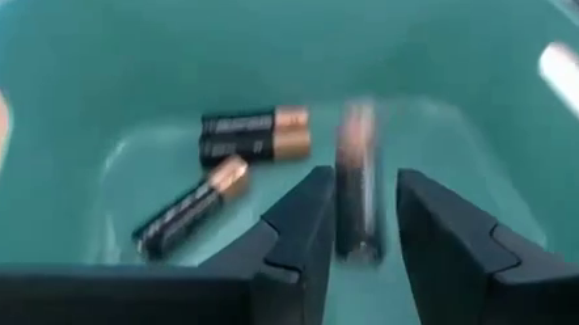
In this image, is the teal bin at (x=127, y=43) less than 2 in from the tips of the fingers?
no
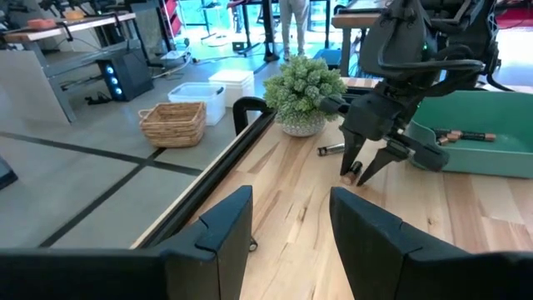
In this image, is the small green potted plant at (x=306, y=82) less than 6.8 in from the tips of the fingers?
no
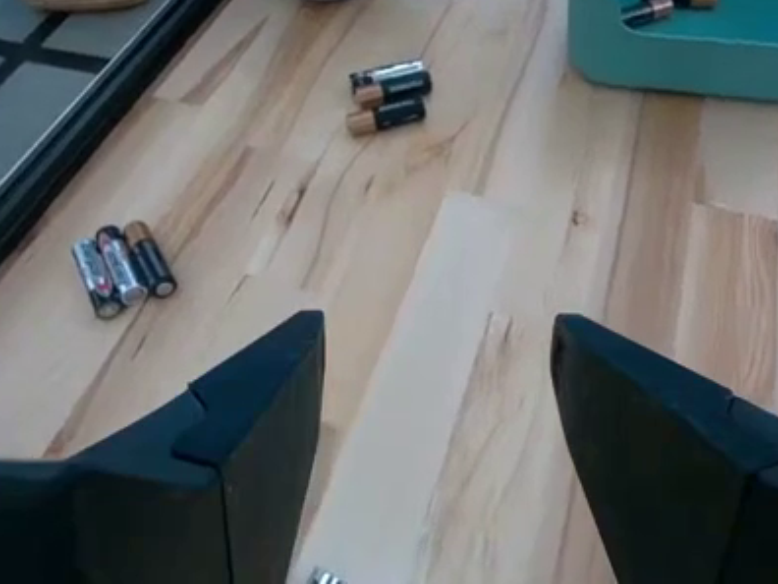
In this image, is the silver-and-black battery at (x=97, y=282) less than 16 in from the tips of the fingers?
yes
